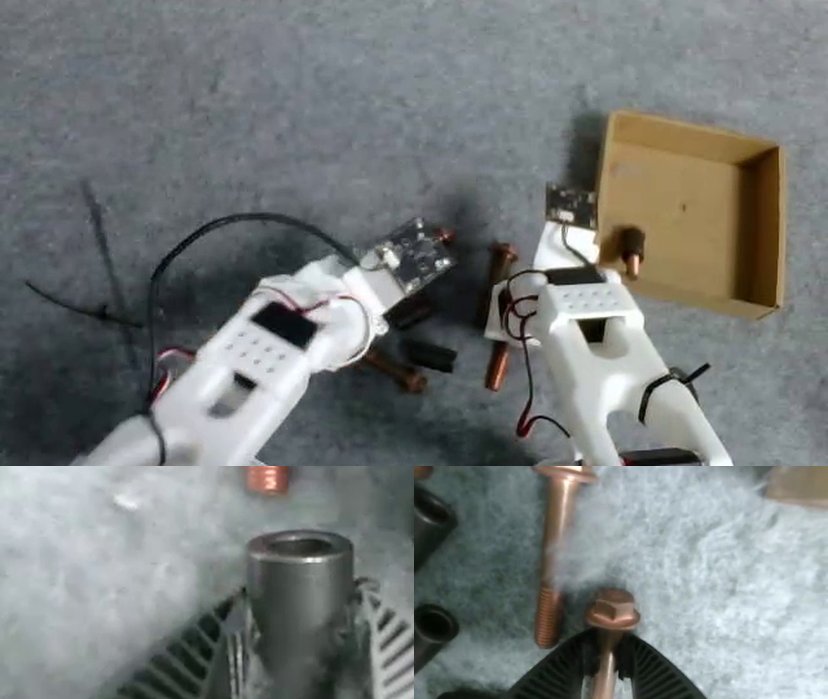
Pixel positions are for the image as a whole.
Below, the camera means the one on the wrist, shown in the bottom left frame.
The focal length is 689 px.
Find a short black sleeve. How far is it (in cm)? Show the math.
Pixel: (298, 639)
Endpoints: (257, 642), (354, 639)
Span in the image = sqrt((354 - 257)^2 + (642 - 639)^2) = 97 px
Real span ≈ 1.7 cm
Depth = focal length * real span / span in the image = 689 * 1.7 / 97 = 12.1 cm
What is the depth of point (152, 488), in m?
0.154
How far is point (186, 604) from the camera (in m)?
0.152
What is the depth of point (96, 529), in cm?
15.8
